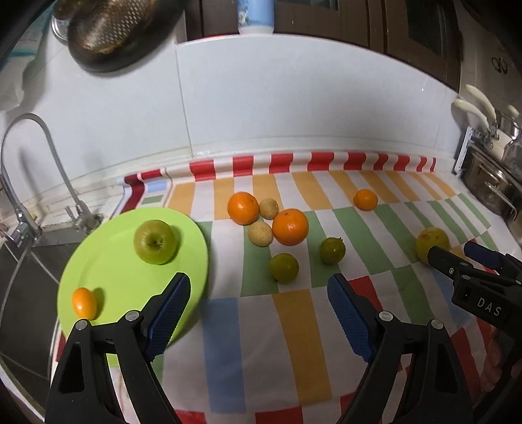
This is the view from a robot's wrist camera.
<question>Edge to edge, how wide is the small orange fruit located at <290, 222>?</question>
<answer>0.041 m</answer>
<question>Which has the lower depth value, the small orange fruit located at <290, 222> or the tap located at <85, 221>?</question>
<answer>the small orange fruit</answer>
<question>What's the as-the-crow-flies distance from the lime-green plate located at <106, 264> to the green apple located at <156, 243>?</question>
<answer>0.105 m</answer>
